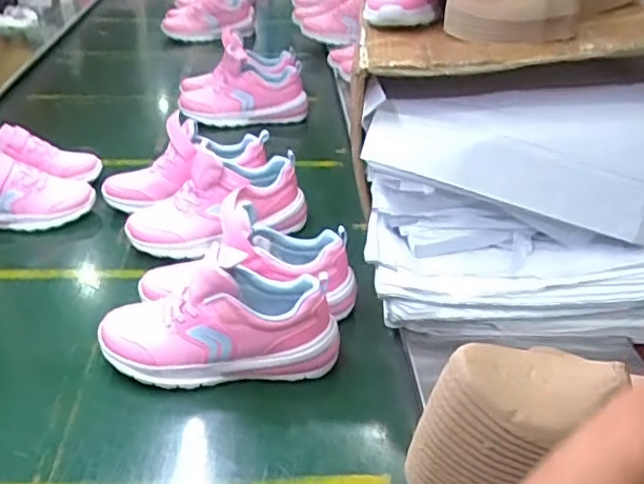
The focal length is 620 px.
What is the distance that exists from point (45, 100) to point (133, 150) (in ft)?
0.689

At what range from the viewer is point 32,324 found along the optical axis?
0.782 metres

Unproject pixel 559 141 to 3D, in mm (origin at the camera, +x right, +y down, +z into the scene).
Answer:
(272, -115, 707)

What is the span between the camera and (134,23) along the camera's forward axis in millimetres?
1995

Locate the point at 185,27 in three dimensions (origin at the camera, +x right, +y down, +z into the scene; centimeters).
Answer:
(-34.7, -54.6, 156.9)

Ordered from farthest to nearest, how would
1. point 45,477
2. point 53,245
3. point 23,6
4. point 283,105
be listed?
point 23,6, point 283,105, point 53,245, point 45,477

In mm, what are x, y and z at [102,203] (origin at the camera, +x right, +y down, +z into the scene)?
(-337, -59, 947)

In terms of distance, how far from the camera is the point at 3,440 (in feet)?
2.064

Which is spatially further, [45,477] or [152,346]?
[152,346]

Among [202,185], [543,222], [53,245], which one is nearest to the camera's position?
[543,222]

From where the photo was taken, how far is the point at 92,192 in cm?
94.1

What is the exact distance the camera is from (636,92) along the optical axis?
2.396 feet

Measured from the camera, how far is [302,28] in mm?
1507

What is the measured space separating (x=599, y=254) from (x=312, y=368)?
364mm

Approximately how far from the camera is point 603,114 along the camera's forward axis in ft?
2.323

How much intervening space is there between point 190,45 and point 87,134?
0.382 m

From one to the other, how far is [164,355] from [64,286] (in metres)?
0.236

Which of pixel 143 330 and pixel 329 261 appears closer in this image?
pixel 143 330

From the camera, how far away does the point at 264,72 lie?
118.8 cm

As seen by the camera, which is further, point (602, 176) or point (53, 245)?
point (53, 245)

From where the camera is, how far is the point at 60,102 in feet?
4.444

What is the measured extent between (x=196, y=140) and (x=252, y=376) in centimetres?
40.0

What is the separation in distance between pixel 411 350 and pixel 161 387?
29.9 centimetres
